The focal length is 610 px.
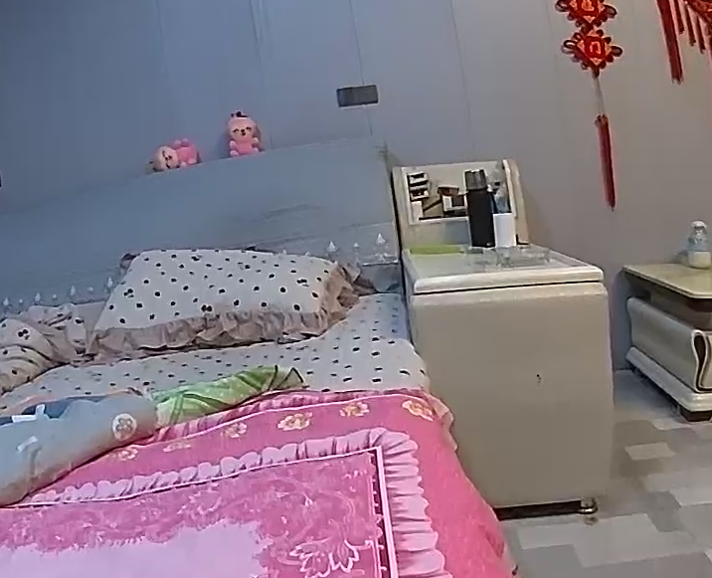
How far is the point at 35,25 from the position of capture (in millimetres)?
2425

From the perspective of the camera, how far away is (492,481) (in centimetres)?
138.3

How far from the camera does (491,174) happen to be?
7.236 feet

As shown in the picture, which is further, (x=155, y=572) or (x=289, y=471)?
(x=289, y=471)

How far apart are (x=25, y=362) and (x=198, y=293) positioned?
0.580 meters

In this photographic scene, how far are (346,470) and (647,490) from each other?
1.181 meters

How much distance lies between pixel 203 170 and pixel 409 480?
1.969 meters

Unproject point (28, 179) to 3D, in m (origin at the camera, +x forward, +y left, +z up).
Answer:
(2.531, 1.485, 0.579)

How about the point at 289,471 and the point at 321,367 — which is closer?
the point at 289,471

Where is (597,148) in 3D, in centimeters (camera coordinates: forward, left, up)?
(239.5, -100.1, 62.7)

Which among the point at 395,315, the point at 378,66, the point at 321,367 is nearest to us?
the point at 321,367

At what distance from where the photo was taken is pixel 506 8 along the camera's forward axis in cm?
233.5

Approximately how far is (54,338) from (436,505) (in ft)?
5.187

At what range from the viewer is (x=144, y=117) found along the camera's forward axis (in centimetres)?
247.3

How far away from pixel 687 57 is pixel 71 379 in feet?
8.896

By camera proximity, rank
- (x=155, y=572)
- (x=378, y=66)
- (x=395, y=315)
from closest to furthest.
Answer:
(x=155, y=572) < (x=395, y=315) < (x=378, y=66)

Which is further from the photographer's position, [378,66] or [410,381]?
[378,66]

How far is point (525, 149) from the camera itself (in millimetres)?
2414

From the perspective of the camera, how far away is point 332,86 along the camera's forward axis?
2.426m

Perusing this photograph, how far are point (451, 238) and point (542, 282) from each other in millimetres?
859

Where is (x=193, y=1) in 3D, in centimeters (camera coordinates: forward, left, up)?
(239.3, 66.1, 128.5)

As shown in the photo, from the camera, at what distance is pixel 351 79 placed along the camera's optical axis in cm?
241.8

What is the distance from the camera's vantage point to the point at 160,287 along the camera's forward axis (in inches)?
74.10
